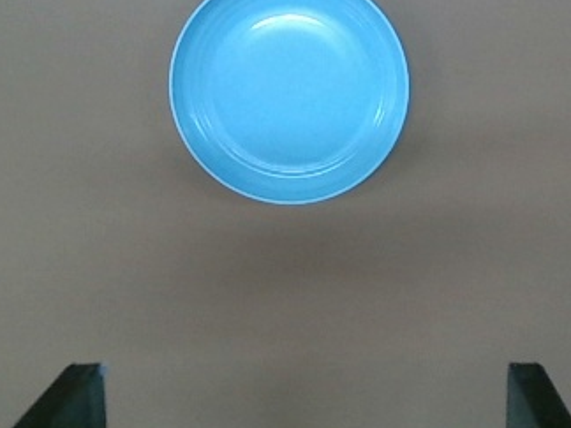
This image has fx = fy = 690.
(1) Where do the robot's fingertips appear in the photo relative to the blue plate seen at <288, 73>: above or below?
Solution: Below.
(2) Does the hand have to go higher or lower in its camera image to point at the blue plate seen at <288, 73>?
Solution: Up.
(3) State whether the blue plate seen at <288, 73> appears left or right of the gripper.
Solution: Left.
